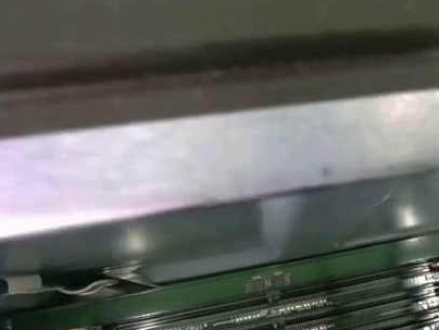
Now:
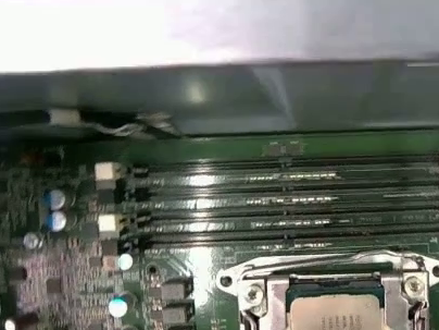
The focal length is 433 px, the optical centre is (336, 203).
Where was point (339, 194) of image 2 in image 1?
[334, 321]
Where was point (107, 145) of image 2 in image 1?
[64, 309]
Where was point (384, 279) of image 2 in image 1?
out of view
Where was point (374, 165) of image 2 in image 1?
[365, 283]
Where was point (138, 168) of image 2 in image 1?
out of view
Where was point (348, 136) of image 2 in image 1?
[333, 258]
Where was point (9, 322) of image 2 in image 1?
out of view
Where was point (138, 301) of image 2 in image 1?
out of view
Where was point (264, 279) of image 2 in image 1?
out of view
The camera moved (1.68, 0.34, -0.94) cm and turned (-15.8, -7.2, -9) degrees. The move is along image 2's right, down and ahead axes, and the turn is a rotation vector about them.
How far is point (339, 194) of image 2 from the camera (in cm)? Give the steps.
Same point in image 1: (334, 321)
Lens distortion: small
Corrected for the turn = (334, 321) rotated by (15.8, 7.2, 9) degrees = (379, 202)
Shift in x = 379 - 339 = 40 px
Pixels from centre = 379 - 336 = 43 px
Depth = (focal length * move right - pixels from centre * move ahead) / shift = (433 * 1.68 - 43 * (-0.94)) / 40 = (727.44 - (-40.42)) / 40 = 767.86 / 40 = 19.2 cm
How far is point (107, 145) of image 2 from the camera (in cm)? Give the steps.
Same point in image 1: (64, 309)
Lens distortion: small
Corrected for the turn = (64, 309) rotated by (15.8, 7.2, 9) degrees = (135, 149)
Shift in x = 135 - 107 = 28 px
Pixels from centre = 135 - 336 = -201 px
Depth = (focal length * move right - pixels from centre * move ahead) / shift = (433 * 1.68 - (-201) * (-0.94)) / 28 = (727.44 - 188.94) / 28 = 538.5 / 28 = 19.2 cm
